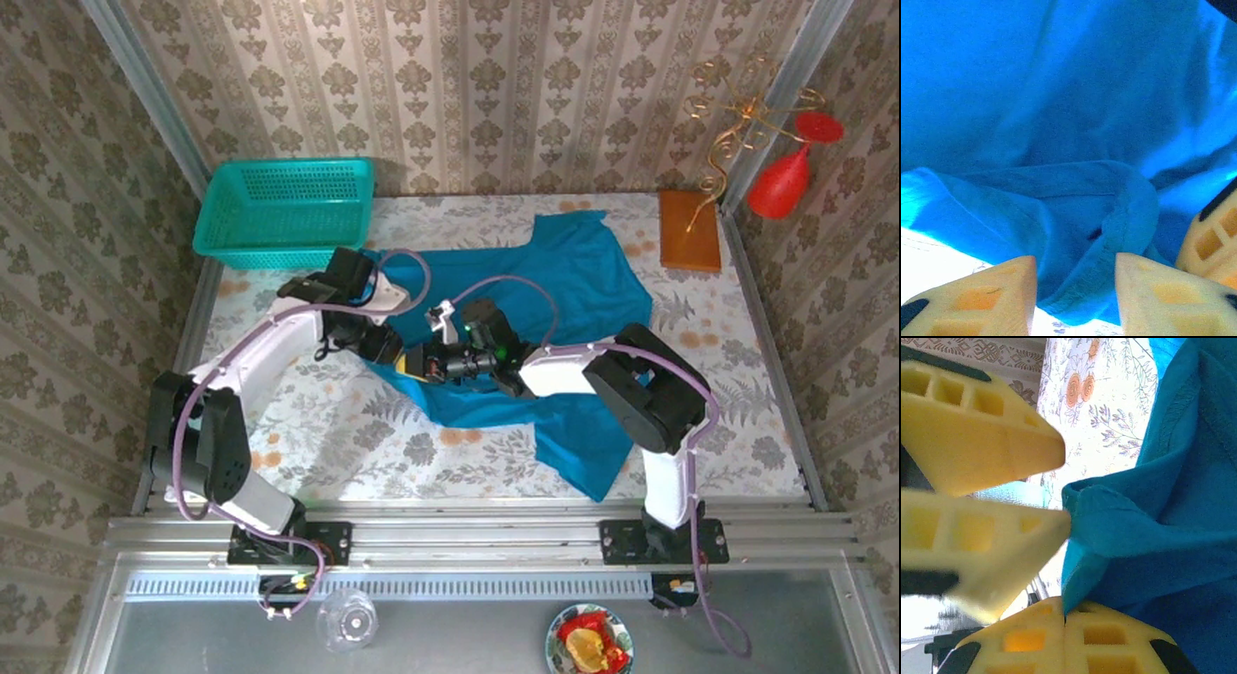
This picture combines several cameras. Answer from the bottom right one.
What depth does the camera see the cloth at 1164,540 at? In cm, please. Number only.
8.7
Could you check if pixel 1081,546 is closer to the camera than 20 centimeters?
yes
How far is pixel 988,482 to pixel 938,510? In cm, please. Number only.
5.3
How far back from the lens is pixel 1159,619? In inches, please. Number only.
4.4
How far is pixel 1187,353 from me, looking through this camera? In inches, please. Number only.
5.3
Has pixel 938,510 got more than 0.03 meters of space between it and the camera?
yes
